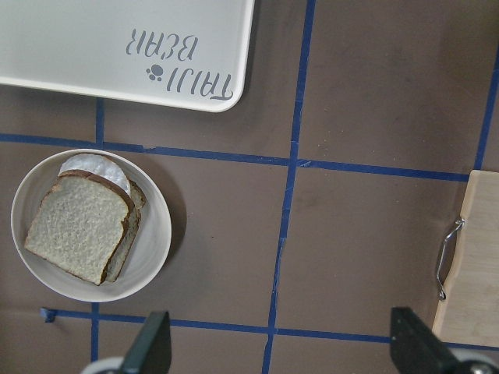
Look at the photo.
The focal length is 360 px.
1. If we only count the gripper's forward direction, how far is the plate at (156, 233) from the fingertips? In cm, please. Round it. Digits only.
30
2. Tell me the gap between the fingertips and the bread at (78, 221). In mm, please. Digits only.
347
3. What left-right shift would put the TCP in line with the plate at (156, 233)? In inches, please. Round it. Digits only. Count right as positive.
-5
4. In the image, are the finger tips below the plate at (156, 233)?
yes
